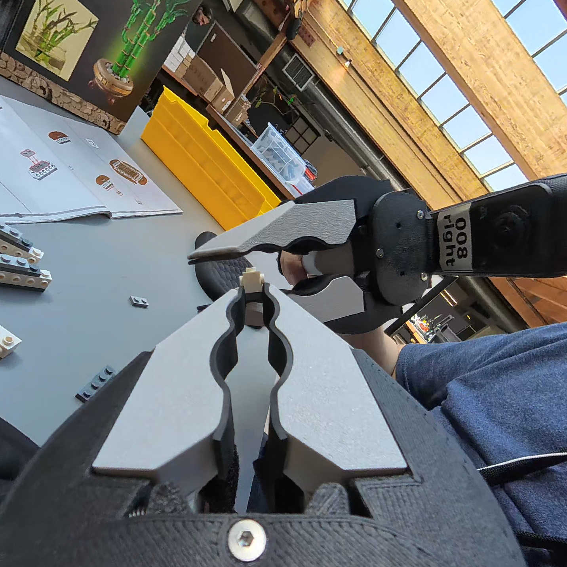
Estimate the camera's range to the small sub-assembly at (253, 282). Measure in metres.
0.143

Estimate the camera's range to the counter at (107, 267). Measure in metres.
0.277

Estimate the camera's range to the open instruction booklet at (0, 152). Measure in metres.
0.269

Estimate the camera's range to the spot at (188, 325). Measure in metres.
0.103

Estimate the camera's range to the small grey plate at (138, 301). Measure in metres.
0.272

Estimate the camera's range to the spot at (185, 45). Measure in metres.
3.203

